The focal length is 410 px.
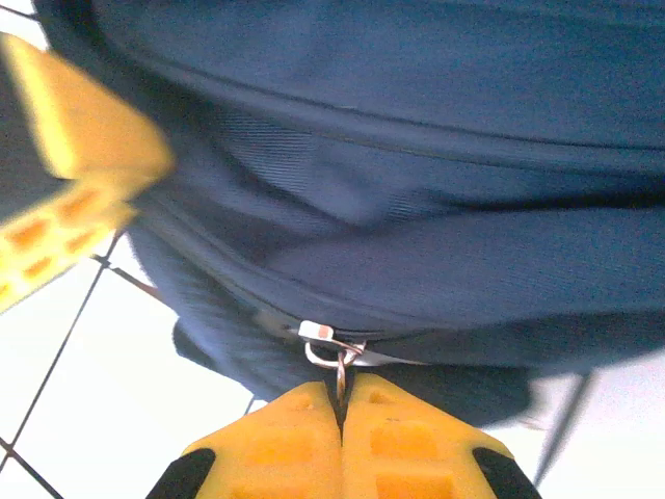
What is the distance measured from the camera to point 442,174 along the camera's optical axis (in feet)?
0.331

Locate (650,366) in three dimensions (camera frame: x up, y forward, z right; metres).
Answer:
(-0.035, 0.127, 0.100)

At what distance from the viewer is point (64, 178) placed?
0.261 feet

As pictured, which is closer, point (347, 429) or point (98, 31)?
point (347, 429)

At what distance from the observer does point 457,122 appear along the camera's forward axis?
3.70 inches

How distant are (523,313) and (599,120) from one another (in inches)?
1.80

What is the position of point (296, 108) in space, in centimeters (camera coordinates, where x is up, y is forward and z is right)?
(3.6, 10.1, -0.9)

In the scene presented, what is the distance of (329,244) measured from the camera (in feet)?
0.342

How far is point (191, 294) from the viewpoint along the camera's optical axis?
125 millimetres

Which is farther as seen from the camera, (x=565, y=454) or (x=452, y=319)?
(x=565, y=454)

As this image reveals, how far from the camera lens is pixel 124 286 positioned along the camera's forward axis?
0.627 feet

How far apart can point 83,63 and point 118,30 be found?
0.046 ft

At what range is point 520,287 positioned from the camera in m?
0.089

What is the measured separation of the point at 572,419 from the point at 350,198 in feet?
0.334

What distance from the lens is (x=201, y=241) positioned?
108 millimetres

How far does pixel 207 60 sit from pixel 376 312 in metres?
0.079

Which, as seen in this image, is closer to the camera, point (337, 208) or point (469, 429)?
point (469, 429)

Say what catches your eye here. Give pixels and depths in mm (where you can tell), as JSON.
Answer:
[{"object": "small silvery slider", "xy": [317, 333], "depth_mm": 105}, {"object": "thin metal ring", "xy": [335, 359]}]
